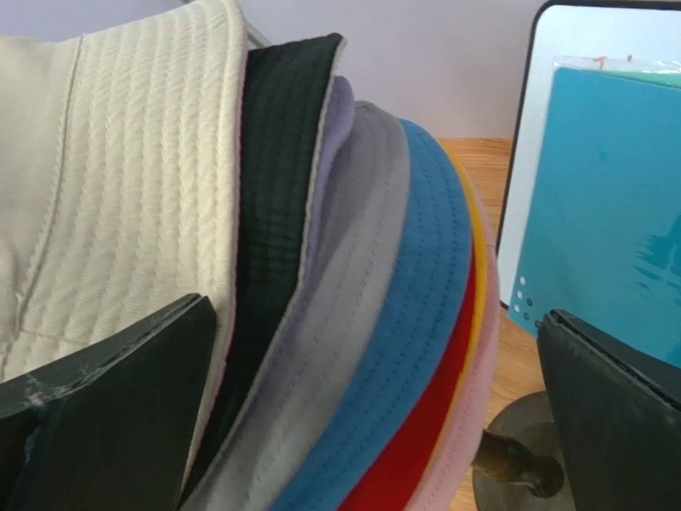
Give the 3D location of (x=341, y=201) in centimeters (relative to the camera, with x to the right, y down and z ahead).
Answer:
(0.1, -1.5, 15.6)

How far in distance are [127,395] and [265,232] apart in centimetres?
6.1

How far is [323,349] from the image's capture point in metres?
0.144

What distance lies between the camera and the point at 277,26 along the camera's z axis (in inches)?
29.70

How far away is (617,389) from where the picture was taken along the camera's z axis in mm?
95

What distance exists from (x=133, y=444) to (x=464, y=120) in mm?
700

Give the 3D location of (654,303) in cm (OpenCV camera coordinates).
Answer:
(22.6, 3.5, 37.7)

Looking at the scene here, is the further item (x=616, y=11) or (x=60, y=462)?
(x=616, y=11)

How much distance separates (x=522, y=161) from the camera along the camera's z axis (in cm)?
51.5

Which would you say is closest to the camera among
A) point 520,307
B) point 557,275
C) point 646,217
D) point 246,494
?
point 246,494

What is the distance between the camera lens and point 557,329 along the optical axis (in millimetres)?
129

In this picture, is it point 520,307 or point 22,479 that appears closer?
point 22,479

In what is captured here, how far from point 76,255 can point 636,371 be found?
149 millimetres

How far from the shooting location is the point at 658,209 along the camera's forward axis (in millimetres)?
364

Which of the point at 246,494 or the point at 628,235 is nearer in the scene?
the point at 246,494

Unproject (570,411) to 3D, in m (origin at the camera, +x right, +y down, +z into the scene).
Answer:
(0.052, 0.036, 0.121)

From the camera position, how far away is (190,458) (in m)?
0.131

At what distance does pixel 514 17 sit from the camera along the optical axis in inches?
19.89

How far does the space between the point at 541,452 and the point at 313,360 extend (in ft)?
1.334

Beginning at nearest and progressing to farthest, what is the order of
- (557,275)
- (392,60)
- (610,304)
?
(610,304) < (557,275) < (392,60)

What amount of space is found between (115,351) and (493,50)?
0.552 meters

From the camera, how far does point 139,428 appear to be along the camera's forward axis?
4.09 inches

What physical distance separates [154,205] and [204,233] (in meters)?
0.021
